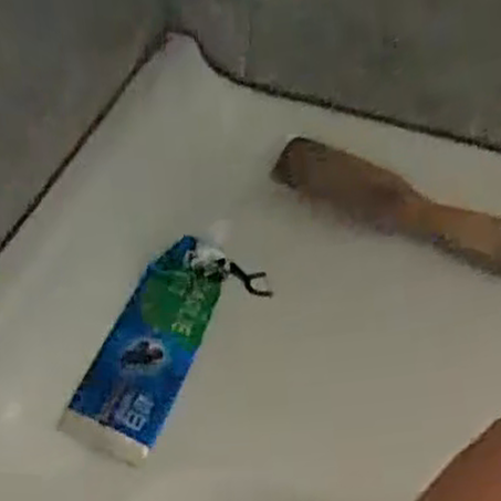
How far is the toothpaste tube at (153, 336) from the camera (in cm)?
54.8
